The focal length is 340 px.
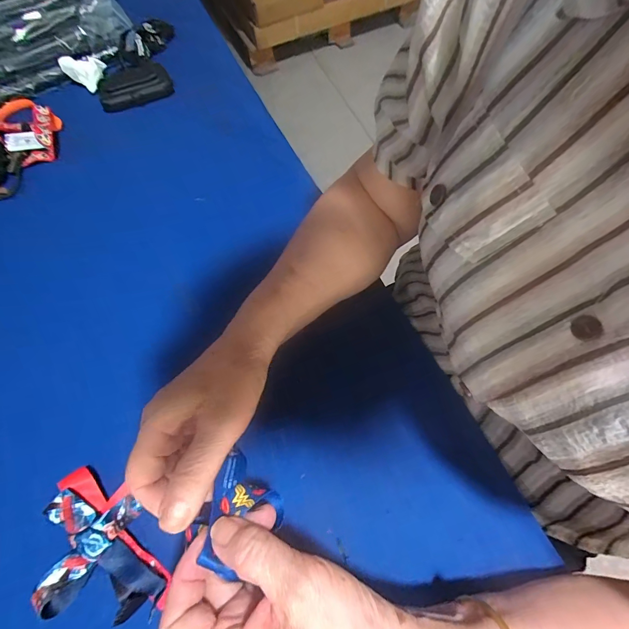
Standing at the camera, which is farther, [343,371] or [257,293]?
[343,371]

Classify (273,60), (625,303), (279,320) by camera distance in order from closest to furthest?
(625,303) < (279,320) < (273,60)

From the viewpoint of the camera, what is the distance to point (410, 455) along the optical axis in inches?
12.10

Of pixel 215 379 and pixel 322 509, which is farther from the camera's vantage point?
pixel 322 509

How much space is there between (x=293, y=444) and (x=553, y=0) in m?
0.33

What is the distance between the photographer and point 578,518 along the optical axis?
0.923 ft

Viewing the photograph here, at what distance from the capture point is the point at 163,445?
225 mm

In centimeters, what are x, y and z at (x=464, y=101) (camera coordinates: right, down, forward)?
(8.9, -12.6, 20.4)

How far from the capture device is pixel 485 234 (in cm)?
18.8

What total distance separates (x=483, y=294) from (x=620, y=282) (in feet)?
0.19

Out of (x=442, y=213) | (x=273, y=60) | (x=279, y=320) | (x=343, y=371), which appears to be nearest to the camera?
(x=442, y=213)

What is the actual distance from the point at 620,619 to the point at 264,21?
236.0 centimetres

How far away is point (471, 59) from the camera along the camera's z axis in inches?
7.39

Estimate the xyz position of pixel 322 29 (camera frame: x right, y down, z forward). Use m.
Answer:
(0.043, -1.621, 1.959)

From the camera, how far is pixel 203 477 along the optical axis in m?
0.20

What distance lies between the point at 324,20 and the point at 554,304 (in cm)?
243.0

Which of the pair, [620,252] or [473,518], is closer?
[620,252]

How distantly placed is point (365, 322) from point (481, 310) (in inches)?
8.38

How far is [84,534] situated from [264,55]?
236.2 centimetres

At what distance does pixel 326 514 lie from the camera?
28.3 centimetres

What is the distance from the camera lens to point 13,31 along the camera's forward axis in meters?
0.53

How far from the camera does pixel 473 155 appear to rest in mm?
188

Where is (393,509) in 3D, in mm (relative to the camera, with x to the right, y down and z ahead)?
(65, 161, 284)
